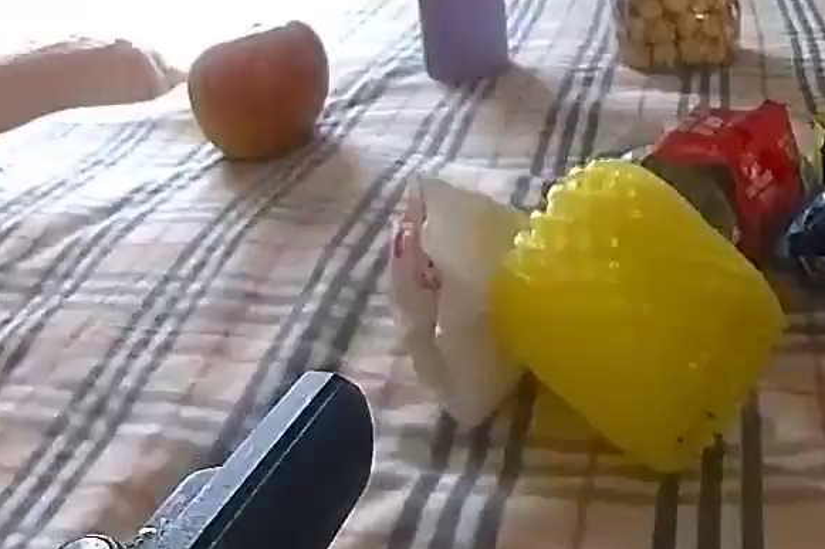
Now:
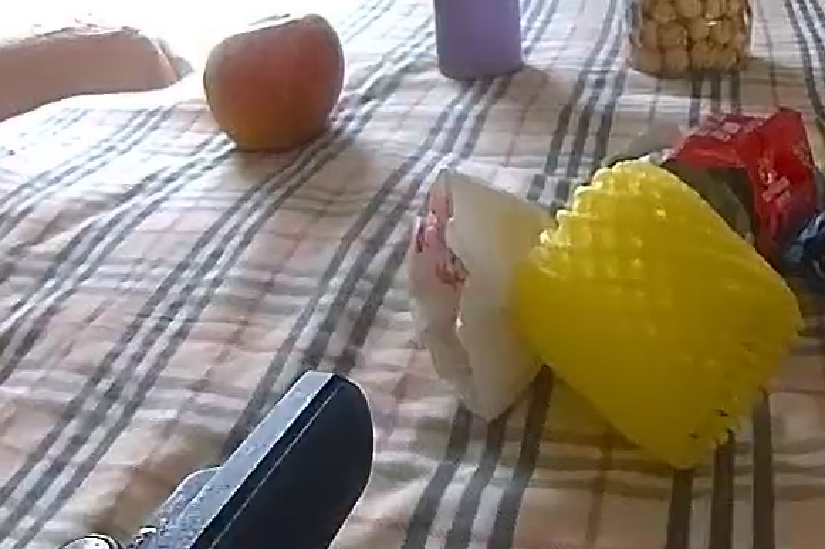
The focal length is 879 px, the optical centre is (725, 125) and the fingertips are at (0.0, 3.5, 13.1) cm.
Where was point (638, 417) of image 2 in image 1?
[621, 421]
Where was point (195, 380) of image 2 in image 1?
[178, 394]
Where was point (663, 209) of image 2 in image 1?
[639, 208]
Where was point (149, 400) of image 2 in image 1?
[134, 415]
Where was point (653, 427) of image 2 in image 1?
[638, 431]
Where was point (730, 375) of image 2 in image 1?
[714, 377]
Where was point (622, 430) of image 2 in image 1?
[607, 435]
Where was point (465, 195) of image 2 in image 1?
[441, 199]
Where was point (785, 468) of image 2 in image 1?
[776, 471]
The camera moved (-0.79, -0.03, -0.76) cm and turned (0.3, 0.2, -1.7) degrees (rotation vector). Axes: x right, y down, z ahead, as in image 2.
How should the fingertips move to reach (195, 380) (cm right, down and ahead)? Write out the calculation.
Match in image 1: (178, 394)
Lens distortion: too large to triangulate
Estimated depth ~ 28.1 cm
Right of the camera ~ -20.3 cm
Down from the camera ~ 9.8 cm
From the fingertips = (right, down, depth) - fingertips = (-20.3, 9.8, 28.1) - (0.0, 3.5, 13.1) = (-20.3, 6.3, 15.0) cm
Is that point where the fingertips would close? no
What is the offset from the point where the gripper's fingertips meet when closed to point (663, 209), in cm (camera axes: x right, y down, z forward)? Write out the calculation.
Match in image 1: (639, 208)
Lens distortion: small
Without the rotation = (639, 208) rotated by (-0.3, -0.2, 1.7) degrees = (633, 210)
Disparity in x = 633 - 663 = -30 px
Pixels from centre = 633 - 725 = -92 px
Depth = (focal length * move right - pixels from centre * move ahead) / disparity = (879 * (-0.79) - (-92) * (-0.76)) / (-30) = (-694.41 - 69.92) / (-30) = -764.33 / (-30) = 25.5 cm
Right of the camera = (x - centre x) * depth / focal length = (663 - 725) * 25.5 / 879 = -1.8 cm
Down from the camera = (y - centre y) * depth / focal length = (209 - 125) * 25.5 / 879 = 2.4 cm
From the fingertips = (right, down, depth) - fingertips = (-1.8, 2.4, 25.5) - (0.0, 3.5, 13.1) = (-1.8, -1.1, 12.4) cm
Is that point where the fingertips would close? no
